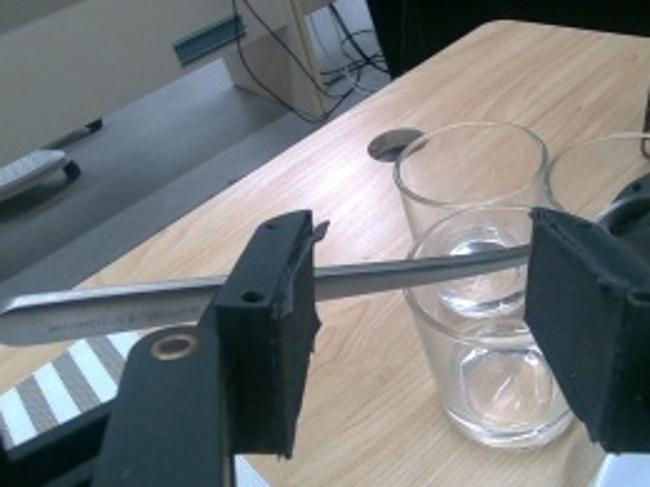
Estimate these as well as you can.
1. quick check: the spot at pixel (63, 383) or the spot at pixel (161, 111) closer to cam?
spot at pixel (63, 383)
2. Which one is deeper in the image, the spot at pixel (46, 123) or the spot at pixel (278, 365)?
spot at pixel (46, 123)
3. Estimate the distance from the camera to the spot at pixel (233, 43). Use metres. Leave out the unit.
1.51
